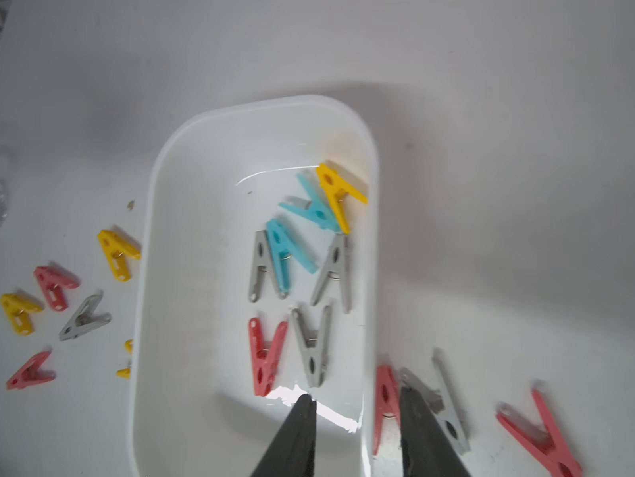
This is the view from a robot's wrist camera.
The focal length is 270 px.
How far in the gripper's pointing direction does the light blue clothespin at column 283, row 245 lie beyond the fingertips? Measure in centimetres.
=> I'd say 12.6 cm.
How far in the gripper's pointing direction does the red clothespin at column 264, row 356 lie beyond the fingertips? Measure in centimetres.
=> I'd say 8.7 cm.
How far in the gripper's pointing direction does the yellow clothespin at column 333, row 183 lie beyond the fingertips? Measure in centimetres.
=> I'd say 13.7 cm.
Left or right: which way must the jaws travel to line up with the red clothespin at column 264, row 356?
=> The red clothespin at column 264, row 356? left.
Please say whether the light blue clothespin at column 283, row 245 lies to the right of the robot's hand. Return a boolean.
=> False
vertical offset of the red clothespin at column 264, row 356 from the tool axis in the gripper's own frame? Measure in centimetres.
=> Go 7.9 cm down.
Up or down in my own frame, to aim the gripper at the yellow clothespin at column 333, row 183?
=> It's up.
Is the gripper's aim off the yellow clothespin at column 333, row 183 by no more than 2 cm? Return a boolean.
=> False
